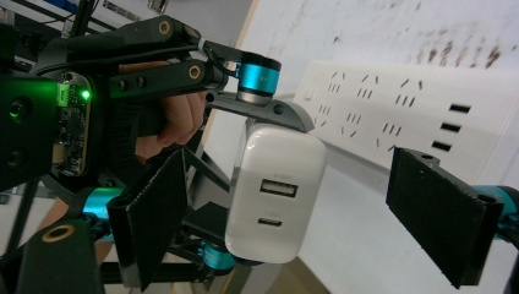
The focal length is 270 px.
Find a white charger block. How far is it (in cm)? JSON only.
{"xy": [279, 165], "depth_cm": 7.1}
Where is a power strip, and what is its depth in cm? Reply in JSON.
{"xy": [437, 110], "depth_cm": 19.1}
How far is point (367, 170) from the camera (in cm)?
25.7
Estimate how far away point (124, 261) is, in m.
0.073
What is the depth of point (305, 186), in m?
0.072
